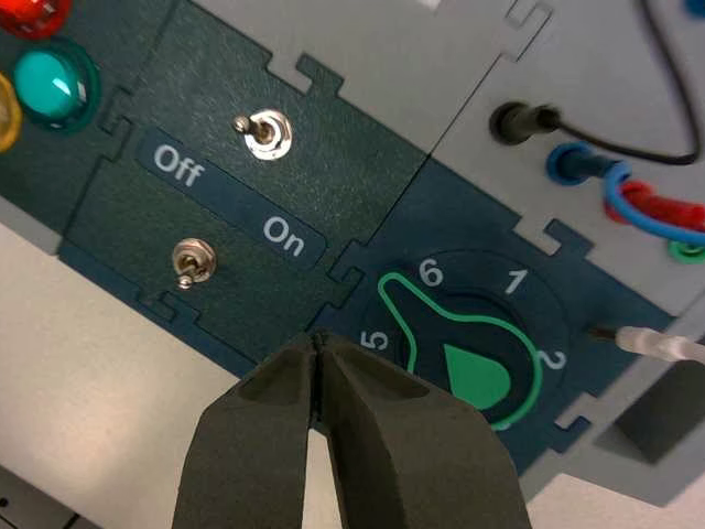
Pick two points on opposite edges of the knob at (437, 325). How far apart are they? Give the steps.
True span ≈ 6.1 cm
Edges: (377, 285), (539, 393)
Apparent span = √((539 − 377)² + (393 − 285)²) = 195 px
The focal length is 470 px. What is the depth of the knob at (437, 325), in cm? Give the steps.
Distance = focal length × true span ÷ apparent span = 470 × 6.1 ÷ 195 = 14.7 cm
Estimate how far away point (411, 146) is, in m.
0.157
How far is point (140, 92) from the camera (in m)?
0.166
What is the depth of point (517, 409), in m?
0.152
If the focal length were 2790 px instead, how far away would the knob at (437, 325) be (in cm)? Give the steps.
Distance = focal length × true span ÷ apparent span = 2790 × 6.1 ÷ 195 = 87.3 cm
